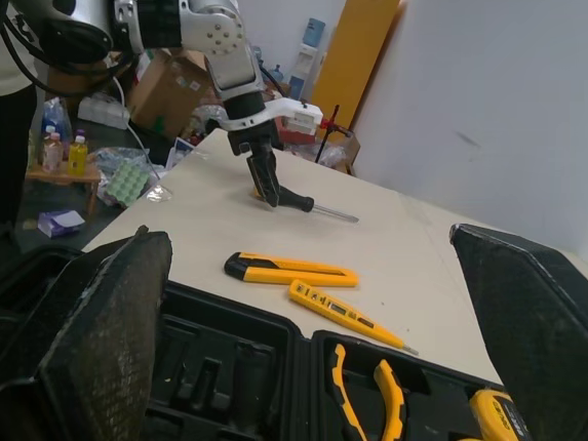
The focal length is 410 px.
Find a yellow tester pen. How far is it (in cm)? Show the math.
Pixel: (331, 308)
Edges: (291, 287), (417, 352)
Apparent size = √((417 − 291)² + (352 − 287)²) = 142 px
Physical size ≈ 12.0 cm
Depth = focal length × physical size / apparent size = 410 × 12.0 / 142 = 34.6 cm
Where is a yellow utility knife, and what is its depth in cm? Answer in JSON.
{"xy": [249, 267], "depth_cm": 35.7}
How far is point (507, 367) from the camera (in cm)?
7.6
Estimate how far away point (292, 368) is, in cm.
24.5
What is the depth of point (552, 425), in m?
0.06
